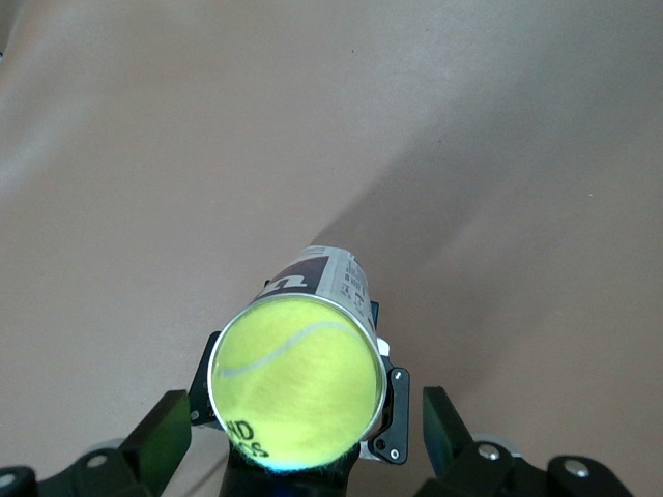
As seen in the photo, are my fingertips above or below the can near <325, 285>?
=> below
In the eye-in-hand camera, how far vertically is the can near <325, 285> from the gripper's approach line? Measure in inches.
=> 1.6 in up
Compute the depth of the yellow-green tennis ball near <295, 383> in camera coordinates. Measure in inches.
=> 6.3 in
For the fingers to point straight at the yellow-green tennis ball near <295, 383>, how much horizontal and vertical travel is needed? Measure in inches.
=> 0.2 in left; 0.3 in up
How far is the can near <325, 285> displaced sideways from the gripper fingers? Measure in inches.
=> 0.3 in right
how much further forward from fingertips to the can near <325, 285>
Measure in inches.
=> 1.2 in
